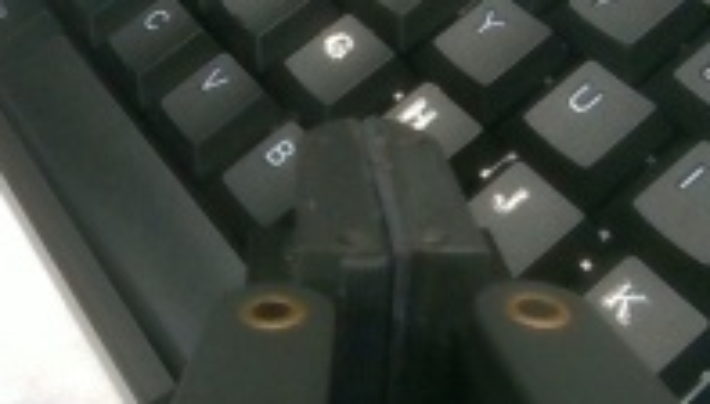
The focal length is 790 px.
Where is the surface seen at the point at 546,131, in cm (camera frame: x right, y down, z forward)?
(2.6, -1.0, 11.1)

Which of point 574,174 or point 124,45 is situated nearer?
point 574,174

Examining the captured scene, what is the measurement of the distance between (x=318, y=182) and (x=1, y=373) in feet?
0.255

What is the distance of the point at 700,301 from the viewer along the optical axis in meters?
0.102

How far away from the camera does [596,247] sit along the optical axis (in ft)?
0.345

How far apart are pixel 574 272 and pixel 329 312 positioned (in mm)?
47

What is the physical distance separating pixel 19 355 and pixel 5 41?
0.187 ft

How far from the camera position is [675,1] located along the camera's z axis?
0.117 meters

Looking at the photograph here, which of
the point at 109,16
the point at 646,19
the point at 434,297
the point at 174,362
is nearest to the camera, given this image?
the point at 434,297

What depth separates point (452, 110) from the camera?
115 millimetres

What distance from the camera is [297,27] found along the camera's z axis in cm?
12.9

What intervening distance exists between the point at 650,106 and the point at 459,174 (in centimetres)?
2.8

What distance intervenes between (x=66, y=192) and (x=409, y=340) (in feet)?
0.235

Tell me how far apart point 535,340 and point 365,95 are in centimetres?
6.3

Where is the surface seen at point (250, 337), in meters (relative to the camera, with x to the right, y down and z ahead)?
(-0.009, 0.011, 0.065)

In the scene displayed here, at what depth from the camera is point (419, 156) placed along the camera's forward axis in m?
0.089

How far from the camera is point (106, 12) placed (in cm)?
13.8

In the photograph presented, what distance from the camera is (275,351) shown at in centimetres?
6.3

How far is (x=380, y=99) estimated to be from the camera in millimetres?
121

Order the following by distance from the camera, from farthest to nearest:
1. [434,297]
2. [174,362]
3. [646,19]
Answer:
[646,19] > [174,362] > [434,297]

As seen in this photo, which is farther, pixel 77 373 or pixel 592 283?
pixel 77 373

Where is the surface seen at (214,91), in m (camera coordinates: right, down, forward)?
(-0.023, -0.018, 0.124)

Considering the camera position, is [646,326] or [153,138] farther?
[153,138]
